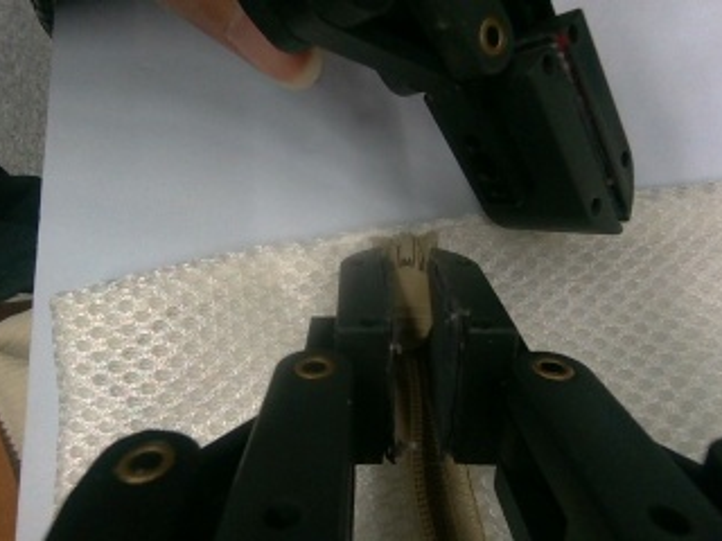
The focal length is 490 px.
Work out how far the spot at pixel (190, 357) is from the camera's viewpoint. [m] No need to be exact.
The depth is 0.11 m.

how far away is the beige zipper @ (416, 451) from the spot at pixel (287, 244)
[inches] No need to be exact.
Just about 2 in.

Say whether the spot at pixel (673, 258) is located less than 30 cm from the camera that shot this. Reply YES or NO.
YES.

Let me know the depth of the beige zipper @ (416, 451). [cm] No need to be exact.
About 9 cm.

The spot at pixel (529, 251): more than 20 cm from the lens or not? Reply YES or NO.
NO.

